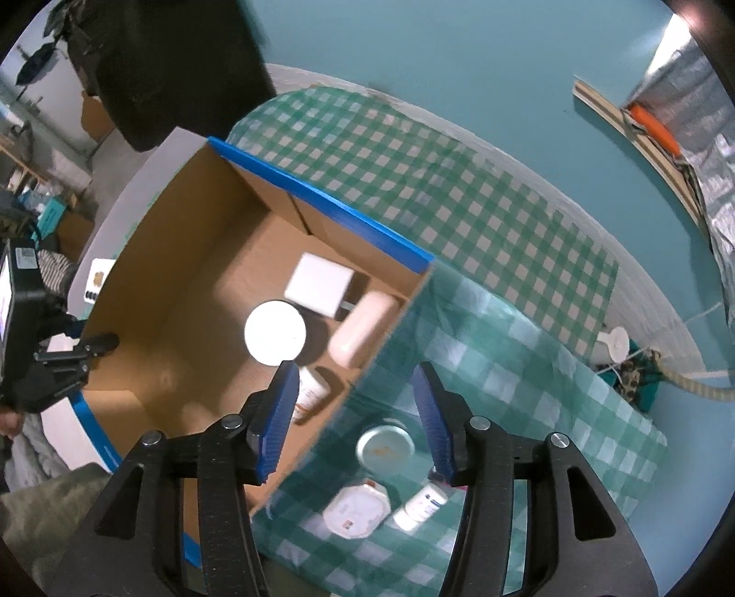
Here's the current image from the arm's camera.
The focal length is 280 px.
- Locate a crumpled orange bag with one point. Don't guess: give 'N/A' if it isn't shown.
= N/A
- From the spot at pixel x=165, y=297, how far is the small white bottle located at x=421, y=503, in mm? Number only. Don't guess: give 'N/A' if it isn't shown.
= 336
- the depth at the white octagonal tub, in mm? Number only. Don't guess: give 'N/A' if it isn't shown.
= 208
